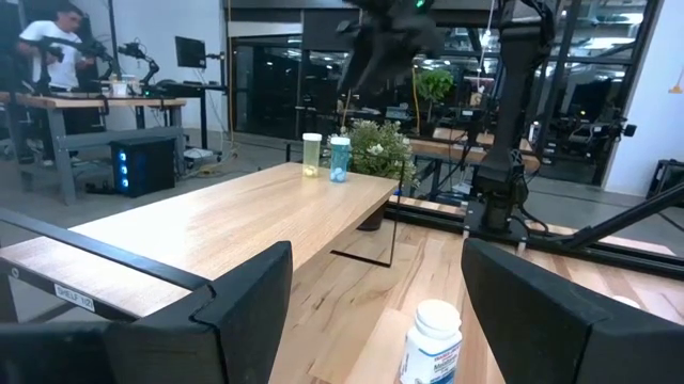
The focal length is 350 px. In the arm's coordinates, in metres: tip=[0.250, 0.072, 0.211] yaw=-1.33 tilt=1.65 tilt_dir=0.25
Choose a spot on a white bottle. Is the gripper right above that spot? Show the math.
White bottle: at (434, 341)
Going straight down, the gripper lands: below the image
Error right in the image ≈ 0.084 m
Error up in the image ≈ 0.167 m
Image right, in the arm's axes = (cos(yaw), sin(yaw)) = (cos(-1.33), sin(-1.33)) = (0.238, -0.971)
Image up, in the arm's axes = (-sin(yaw), cos(yaw)) = (0.971, 0.238)
Move = error right × image right + error up × image up = 0.084 × (0.238, -0.971) + 0.167 × (0.971, 0.238) = (0.182, -0.042) m
New position = tip + move = (0.250, 0.072) + (0.182, -0.042) = (0.432, 0.030) m
Length of the move = √(0.182² + (-0.042)²) = 0.187 m
Lined up (within 0.02 m)? 0.187 ≥ 0.02, so no
